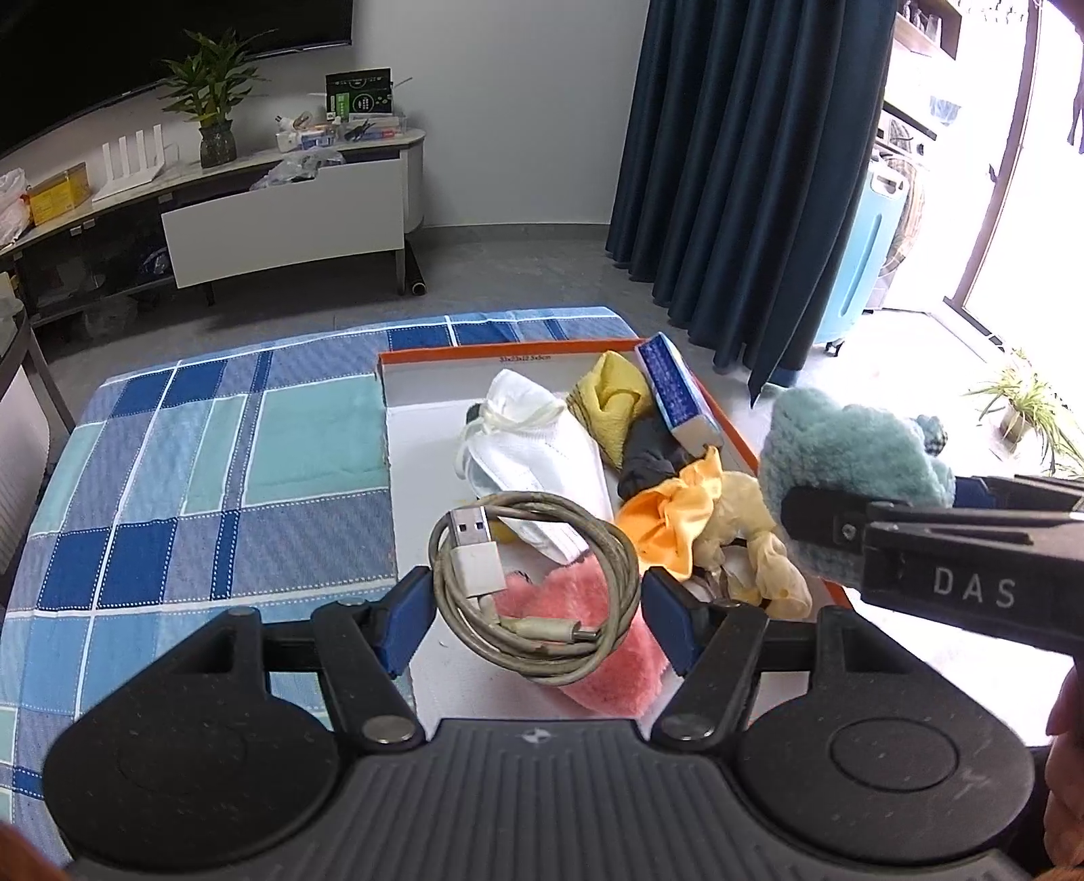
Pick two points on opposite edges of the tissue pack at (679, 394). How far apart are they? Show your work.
Physical span ≈ 2.9 cm
Edges: (657, 407), (697, 385)
Apparent span = sqrt((697 - 657)^2 + (407 - 385)^2) = 46 px
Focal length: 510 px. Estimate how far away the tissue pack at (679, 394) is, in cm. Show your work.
Depth = focal length * physical span / apparent span = 510 * 2.9 / 46 = 32.2 cm
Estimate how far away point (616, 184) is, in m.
1.627
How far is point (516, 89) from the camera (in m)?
1.286
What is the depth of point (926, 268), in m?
1.740
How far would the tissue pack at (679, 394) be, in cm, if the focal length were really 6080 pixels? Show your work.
Depth = focal length * physical span / apparent span = 6080 * 2.9 / 46 = 383.3 cm
